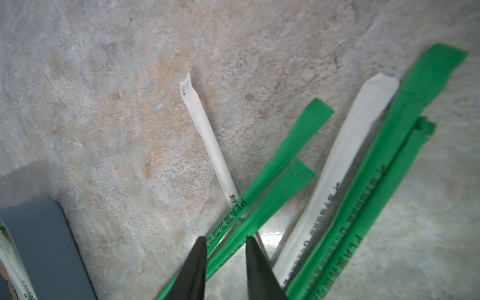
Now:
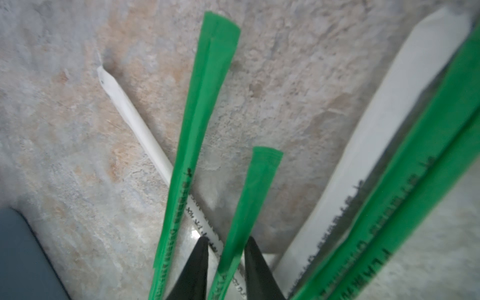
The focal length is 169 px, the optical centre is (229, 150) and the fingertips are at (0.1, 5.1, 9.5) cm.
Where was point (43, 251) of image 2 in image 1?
[73, 239]
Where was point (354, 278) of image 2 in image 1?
[337, 259]
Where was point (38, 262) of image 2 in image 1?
[69, 247]
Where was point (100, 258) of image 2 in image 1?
[125, 245]
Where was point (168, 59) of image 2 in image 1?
[201, 88]
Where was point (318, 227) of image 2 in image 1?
[311, 218]
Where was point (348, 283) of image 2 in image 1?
[333, 264]
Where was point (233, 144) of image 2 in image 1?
[245, 152]
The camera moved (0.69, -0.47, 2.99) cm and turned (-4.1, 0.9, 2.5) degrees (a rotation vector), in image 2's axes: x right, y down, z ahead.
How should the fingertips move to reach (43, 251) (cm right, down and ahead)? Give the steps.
In image 1: (73, 239)
Lens distortion: small
Without the rotation = (73, 239) rotated by (4.1, -0.9, -2.5) degrees = (77, 232)
Shift in x = 77 - 43 = 34 px
Pixels from centre = 77 - 229 = -152 px
Depth = (focal length * move right - pixels from centre * move ahead) / shift = (169 * 0.69 - (-152) * 2.99) / 34 = (116.61 - (-454.48)) / 34 = 571.09 / 34 = 16.8 cm
Right of the camera: about -18.7 cm
Down from the camera: about 9.5 cm
From the fingertips = (right, down, depth) - fingertips = (-18.7, 9.5, 16.8) - (0.1, 5.1, 9.5) = (-18.8, 4.4, 7.3) cm
Between the fingers? no
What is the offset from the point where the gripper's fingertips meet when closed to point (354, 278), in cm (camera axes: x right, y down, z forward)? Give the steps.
In image 1: (337, 259)
Lens distortion: small
Without the rotation = (337, 259) rotated by (4.1, -0.9, -2.5) degrees = (333, 237)
Shift in y = 237 - 278 = -41 px
Pixels from centre = 237 - 150 = 87 px
Depth = (focal length * move down - pixels from centre * move ahead) / shift = (169 * (-0.47) - 87 * 2.99) / (-41) = (-79.43 - 260.13) / (-41) = -339.56 / (-41) = 8.3 cm
Right of the camera: about 6.2 cm
Down from the camera: about 5.9 cm
From the fingertips = (right, down, depth) - fingertips = (6.2, 5.9, 8.3) - (0.1, 5.1, 9.5) = (6.1, 0.8, -1.2) cm
Between the fingers? no
